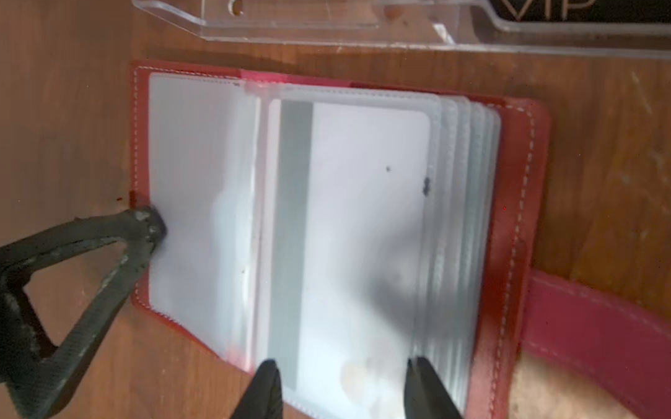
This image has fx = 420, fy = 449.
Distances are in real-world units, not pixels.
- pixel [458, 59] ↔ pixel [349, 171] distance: 4.3 cm
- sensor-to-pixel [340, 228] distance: 12.5 cm
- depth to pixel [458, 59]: 11.4 cm
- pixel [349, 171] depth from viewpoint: 12.0 cm
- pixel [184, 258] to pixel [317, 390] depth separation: 3.5 cm
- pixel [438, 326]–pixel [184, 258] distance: 10.6 cm
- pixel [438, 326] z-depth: 11.3 cm
